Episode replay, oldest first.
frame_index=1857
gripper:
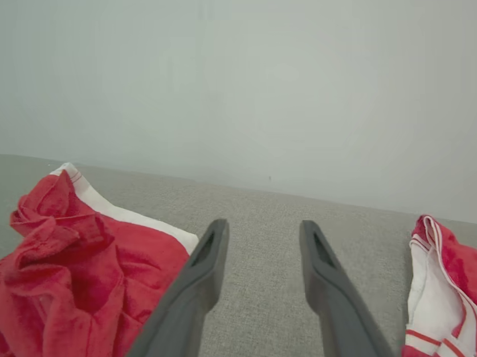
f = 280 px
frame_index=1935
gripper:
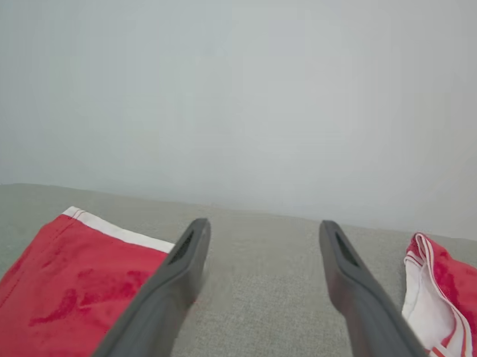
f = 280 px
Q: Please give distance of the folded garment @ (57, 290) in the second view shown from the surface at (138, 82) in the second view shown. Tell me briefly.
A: It comes to 56.1 centimeters.
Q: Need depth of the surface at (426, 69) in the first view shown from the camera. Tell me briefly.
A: Roughly 47.4 centimeters.
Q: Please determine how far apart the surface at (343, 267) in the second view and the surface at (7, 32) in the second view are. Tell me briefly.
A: Around 101.5 centimeters, point to point.
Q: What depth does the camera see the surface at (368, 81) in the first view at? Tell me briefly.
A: The camera is 51.3 centimeters from the surface at (368, 81) in the first view.
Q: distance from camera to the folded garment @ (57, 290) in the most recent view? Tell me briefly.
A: I'd say 24.4 centimeters.
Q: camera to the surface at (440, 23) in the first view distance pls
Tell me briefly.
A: 43.8 centimeters.
